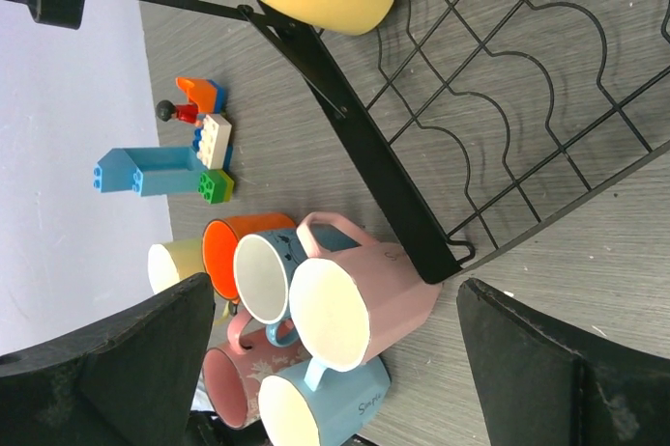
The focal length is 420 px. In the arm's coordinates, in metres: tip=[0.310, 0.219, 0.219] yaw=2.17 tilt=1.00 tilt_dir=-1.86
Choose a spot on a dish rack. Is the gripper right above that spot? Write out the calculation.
Dish rack: at (437, 243)
Spot straight below the gripper: (513, 237)
Gap right in the image ~ -0.064 m
Gap up in the image ~ -0.013 m
Image right, in the arm's axes = (cos(yaw), sin(yaw)) = (cos(2.17), sin(2.17)) = (-0.564, 0.826)
Image up, in the arm's axes = (-sin(yaw), cos(yaw)) = (-0.826, -0.564)
Move = gap right * image right + gap up * image up = -0.064 * (-0.564, 0.826) + (-0.013) * (-0.826, -0.564) = (0.047, -0.046) m
New position = tip + move = (0.310, 0.219) + (0.047, -0.046) = (0.357, 0.173) m
Distance to move = sqrt(0.047**2 + (-0.046)**2) = 0.066 m
Lined up (within 0.02 m)? 0.066 >= 0.02, so no
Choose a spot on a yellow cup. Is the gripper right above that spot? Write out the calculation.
Yellow cup: at (349, 23)
Spot straight below the gripper: (513, 237)
Gap right in the image ~ -0.133 m
Gap up in the image ~ 0.153 m
Image right, in the arm's axes = (cos(yaw), sin(yaw)) = (cos(2.17), sin(2.17)) = (-0.564, 0.826)
Image up, in the arm's axes = (-sin(yaw), cos(yaw)) = (-0.826, -0.564)
Move = gap right * image right + gap up * image up = -0.133 * (-0.564, 0.826) + 0.153 * (-0.826, -0.564) = (-0.051, -0.196) m
New position = tip + move = (0.310, 0.219) + (-0.051, -0.196) = (0.259, 0.023) m
Distance to move = sqrt((-0.051)**2 + (-0.196)**2) = 0.203 m
Lined up (within 0.02 m)? 0.203 >= 0.02, so no
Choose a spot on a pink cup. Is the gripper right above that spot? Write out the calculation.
Pink cup: at (361, 296)
Spot straight below the gripper: (513, 237)
Gap right in the image ~ -0.074 m
Gap up in the image ~ -0.041 m
Image right, in the arm's axes = (cos(yaw), sin(yaw)) = (cos(2.17), sin(2.17)) = (-0.564, 0.826)
Image up, in the arm's axes = (-sin(yaw), cos(yaw)) = (-0.826, -0.564)
Move = gap right * image right + gap up * image up = -0.074 * (-0.564, 0.826) + (-0.041) * (-0.826, -0.564) = (0.076, -0.038) m
New position = tip + move = (0.310, 0.219) + (0.076, -0.038) = (0.386, 0.181) m
Distance to move = sqrt(0.076**2 + (-0.038)**2) = 0.085 m
Lined up (within 0.02 m)? 0.085 >= 0.02, so no
